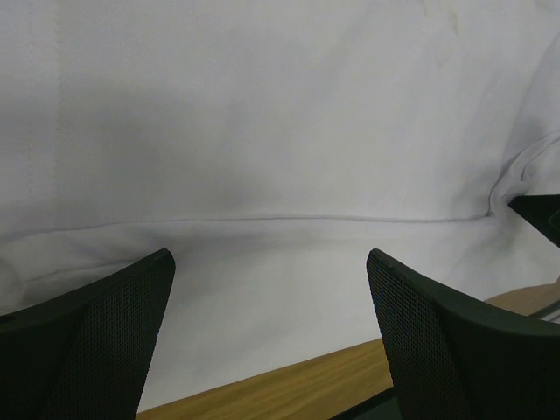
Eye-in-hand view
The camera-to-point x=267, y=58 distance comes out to 15.8 cm.
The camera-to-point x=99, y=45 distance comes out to 12.1 cm.
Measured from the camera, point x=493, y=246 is 34.8 cm away.
